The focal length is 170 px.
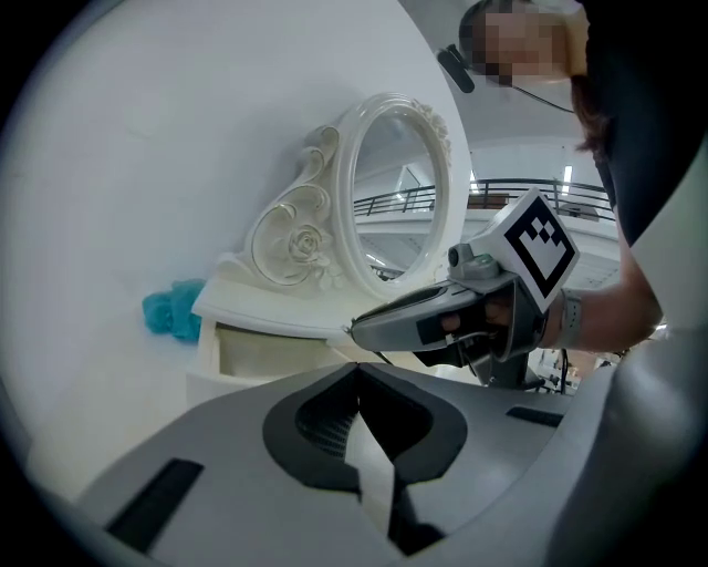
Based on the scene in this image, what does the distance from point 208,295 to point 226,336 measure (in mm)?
47

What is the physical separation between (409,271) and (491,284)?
1.656 ft

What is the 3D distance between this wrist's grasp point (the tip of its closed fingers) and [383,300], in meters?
0.348

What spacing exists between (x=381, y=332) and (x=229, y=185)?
1.040 feet

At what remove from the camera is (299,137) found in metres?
0.263

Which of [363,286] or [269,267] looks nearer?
[269,267]

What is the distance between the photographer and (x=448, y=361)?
0.139m

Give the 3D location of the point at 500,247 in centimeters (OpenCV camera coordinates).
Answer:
(9.0, -2.1, 8.4)

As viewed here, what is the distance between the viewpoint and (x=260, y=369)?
17.8 cm

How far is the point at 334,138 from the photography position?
0.257m

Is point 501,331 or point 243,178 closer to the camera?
point 501,331

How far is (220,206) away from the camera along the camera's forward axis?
0.215 m

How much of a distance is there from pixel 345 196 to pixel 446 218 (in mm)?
493

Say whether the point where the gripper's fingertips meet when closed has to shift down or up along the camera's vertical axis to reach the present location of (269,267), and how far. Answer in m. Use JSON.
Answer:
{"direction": "up", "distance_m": 0.077}

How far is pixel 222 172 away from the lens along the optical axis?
0.203 metres

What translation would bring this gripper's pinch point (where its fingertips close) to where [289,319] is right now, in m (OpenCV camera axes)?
(-0.082, -0.011, 0.066)

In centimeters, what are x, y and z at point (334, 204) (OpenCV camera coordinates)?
(-4.0, -14.5, 29.6)

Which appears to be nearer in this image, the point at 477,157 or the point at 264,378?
the point at 264,378

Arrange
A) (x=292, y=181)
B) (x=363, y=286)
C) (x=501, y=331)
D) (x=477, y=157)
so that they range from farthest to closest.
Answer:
(x=477, y=157) → (x=363, y=286) → (x=292, y=181) → (x=501, y=331)

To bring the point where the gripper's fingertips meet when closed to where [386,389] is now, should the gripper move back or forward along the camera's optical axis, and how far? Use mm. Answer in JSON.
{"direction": "back", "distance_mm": 35}

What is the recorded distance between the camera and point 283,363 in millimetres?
196

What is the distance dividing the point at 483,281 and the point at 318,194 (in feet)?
0.918

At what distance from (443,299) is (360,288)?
278mm

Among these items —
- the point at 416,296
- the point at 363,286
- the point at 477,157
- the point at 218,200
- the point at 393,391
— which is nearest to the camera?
the point at 393,391

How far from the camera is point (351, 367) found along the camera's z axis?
0.099 m

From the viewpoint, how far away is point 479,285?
10.1 centimetres

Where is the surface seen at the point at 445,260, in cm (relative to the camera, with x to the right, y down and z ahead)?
(38.5, -9.1, 66.9)
